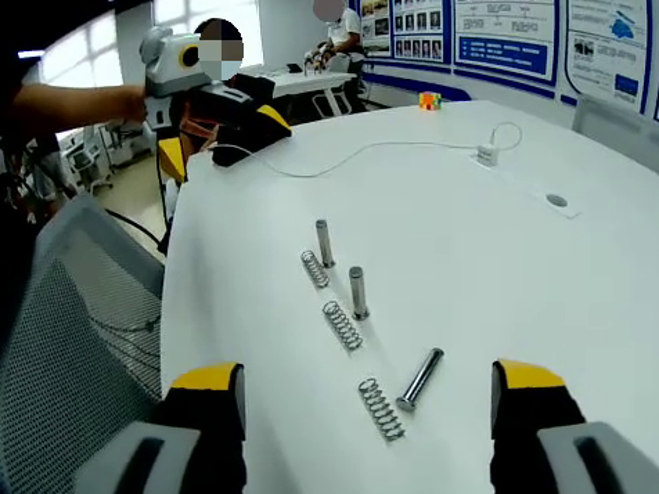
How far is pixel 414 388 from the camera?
0.194 metres

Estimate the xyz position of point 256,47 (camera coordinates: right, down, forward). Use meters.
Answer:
(-1.241, -3.034, 3.673)

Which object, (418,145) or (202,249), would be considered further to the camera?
(418,145)

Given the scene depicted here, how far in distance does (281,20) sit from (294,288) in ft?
15.858

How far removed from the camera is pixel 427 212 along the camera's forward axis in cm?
39.0

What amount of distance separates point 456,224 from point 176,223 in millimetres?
447

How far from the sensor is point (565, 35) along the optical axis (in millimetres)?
1105

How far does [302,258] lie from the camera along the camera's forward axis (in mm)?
335

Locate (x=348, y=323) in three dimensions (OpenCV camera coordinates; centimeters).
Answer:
(1.6, 6.9, 25.8)

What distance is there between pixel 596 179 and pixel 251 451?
0.733 meters

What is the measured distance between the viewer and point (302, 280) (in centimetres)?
31.8

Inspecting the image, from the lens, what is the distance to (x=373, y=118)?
2.681 ft

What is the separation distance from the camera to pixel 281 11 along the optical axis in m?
3.423

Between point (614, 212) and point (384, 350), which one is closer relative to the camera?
point (384, 350)

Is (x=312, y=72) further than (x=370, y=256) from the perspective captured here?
Yes

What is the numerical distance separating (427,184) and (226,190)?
0.369 metres

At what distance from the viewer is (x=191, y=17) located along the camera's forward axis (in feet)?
9.969

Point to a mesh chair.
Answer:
(61, 345)
